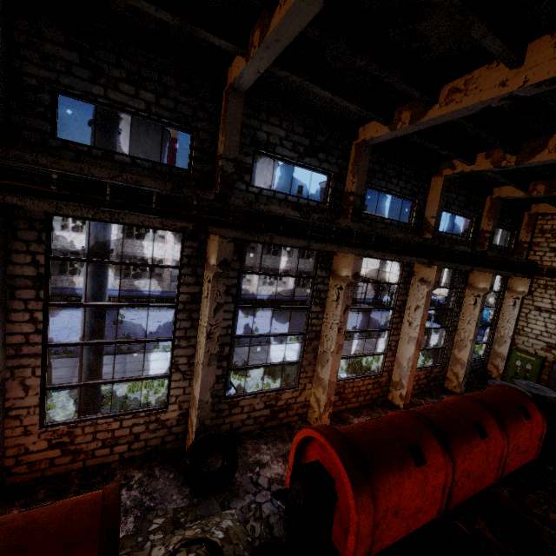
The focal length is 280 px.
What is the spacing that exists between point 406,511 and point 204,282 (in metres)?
7.35

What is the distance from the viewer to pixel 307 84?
6.64 meters

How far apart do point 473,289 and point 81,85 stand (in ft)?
55.5

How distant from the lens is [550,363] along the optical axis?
48.8 feet

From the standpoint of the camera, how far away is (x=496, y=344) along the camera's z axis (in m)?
16.7

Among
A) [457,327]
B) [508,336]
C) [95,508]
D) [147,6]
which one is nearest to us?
[95,508]

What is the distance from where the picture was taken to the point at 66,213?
534 centimetres

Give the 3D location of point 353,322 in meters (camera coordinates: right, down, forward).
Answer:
(7.64, 4.55, 28.28)

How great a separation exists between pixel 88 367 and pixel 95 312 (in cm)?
160

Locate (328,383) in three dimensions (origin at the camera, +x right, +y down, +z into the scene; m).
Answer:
(1.78, 3.70, 9.75)

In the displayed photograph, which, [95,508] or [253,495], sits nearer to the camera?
[95,508]

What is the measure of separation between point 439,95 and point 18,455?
1322 cm

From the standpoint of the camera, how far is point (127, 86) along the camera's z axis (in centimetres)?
623

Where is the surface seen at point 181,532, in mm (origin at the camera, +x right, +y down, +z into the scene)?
(-2025, 5313, 5812)

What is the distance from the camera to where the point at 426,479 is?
6676mm

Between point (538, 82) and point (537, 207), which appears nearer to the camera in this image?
point (538, 82)

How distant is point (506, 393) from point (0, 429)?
15231 millimetres

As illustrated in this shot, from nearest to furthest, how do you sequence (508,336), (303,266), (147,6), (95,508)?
(95,508) → (147,6) → (508,336) → (303,266)

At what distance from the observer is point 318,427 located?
6695 millimetres

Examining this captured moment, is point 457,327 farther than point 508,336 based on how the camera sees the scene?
No

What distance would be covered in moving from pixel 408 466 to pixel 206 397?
5.28 m

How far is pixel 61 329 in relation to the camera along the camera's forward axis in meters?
16.7

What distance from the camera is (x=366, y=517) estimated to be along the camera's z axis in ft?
17.8
